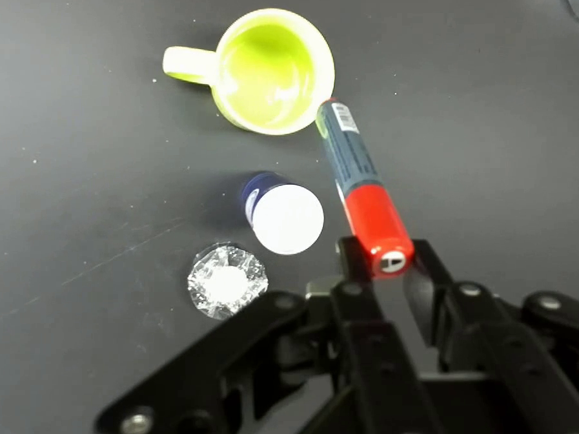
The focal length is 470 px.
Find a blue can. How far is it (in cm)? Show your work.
Pixel: (287, 217)
Edge pixels: (264, 246), (295, 184)
Apparent size = √((295 - 264)² + (246 - 184)²) = 69 px
True size ≈ 5.1 cm
Depth = focal length × true size / apparent size = 470 × 5.1 / 69 = 34.7 cm
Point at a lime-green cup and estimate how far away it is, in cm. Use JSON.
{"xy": [273, 78], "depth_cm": 37.6}
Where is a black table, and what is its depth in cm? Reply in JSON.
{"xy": [47, 241], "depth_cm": 41.4}
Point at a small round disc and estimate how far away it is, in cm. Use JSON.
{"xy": [228, 281], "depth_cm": 43.8}
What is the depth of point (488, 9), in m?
0.47
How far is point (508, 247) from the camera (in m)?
0.53
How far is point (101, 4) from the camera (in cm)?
38.8
